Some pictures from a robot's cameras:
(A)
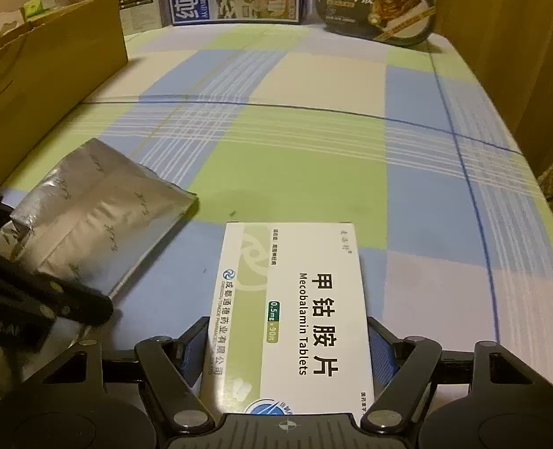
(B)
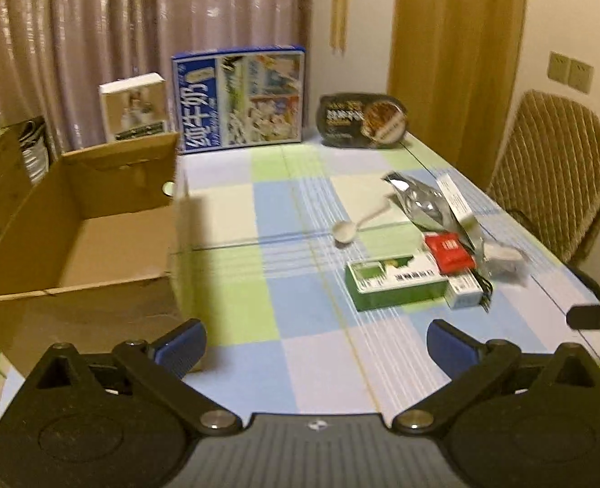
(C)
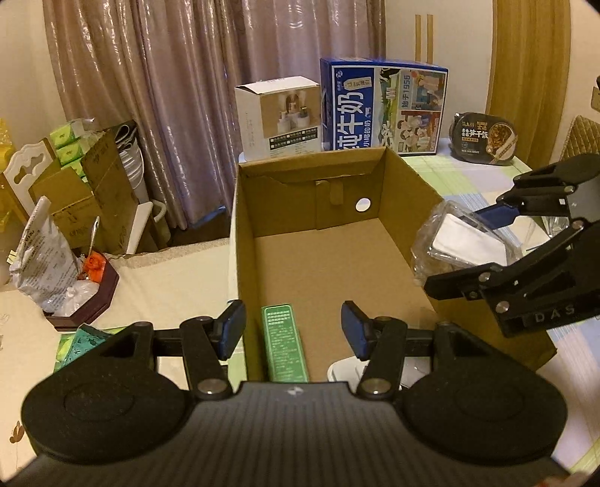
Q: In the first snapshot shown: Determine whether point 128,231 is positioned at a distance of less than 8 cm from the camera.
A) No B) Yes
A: A
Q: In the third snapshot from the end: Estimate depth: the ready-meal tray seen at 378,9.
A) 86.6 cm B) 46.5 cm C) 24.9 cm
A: B
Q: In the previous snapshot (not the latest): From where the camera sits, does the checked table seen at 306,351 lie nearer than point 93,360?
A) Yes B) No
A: B
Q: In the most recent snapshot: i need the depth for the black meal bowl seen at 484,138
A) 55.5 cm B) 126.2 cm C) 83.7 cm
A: A
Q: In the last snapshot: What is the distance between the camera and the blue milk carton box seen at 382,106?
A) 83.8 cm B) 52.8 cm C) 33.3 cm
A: B
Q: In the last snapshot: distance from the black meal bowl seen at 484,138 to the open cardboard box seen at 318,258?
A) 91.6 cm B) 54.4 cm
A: B
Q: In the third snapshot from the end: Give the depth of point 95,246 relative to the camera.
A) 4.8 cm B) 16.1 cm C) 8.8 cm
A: B
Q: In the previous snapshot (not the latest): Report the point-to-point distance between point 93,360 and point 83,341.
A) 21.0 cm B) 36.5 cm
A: A
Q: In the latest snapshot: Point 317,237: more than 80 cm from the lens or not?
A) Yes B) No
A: B
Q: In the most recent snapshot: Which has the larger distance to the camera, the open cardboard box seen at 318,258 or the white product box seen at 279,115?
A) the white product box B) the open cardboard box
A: A
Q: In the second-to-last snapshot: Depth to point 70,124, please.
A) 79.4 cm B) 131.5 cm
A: B
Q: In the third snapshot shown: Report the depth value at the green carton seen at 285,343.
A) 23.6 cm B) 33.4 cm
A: A
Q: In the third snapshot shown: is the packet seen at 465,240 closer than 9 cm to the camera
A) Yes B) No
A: B
